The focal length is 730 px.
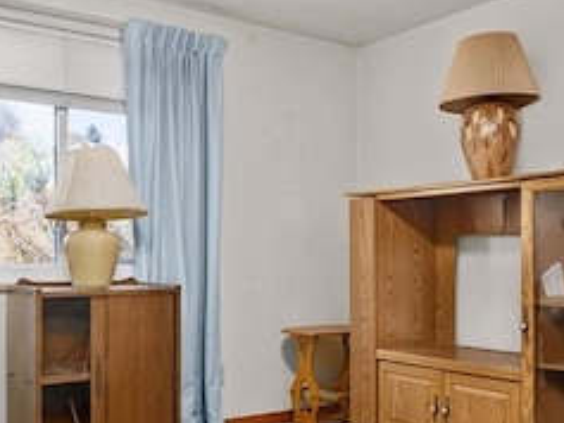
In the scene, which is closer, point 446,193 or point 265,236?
point 446,193

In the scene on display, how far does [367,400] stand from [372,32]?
85.0 inches

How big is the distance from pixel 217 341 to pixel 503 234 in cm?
156

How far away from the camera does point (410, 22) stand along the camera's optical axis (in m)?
4.33

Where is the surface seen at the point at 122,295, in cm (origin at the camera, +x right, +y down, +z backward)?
(-71, 38, -318)

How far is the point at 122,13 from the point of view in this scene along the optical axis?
12.3 ft

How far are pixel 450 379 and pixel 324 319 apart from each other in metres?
1.25

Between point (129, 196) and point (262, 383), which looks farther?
point (262, 383)

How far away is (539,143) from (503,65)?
0.54 m

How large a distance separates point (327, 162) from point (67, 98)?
1685 millimetres

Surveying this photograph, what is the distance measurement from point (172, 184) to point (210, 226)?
322 mm

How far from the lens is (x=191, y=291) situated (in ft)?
12.5

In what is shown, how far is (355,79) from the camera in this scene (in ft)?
15.7

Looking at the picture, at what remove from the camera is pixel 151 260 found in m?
3.68

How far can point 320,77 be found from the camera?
4601 mm

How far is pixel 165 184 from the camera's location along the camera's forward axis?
12.2 feet

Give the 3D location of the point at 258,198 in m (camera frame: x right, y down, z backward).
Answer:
(-0.15, -0.07, -4.26)

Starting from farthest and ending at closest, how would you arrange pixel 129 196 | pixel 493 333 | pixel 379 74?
pixel 379 74, pixel 493 333, pixel 129 196

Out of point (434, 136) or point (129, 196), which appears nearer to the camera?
point (129, 196)

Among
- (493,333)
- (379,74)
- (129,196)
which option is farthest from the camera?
(379,74)

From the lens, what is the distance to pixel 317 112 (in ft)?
15.0

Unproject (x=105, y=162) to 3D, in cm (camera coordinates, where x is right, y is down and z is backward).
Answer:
(-78, -21, -320)

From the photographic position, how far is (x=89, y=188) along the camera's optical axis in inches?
123
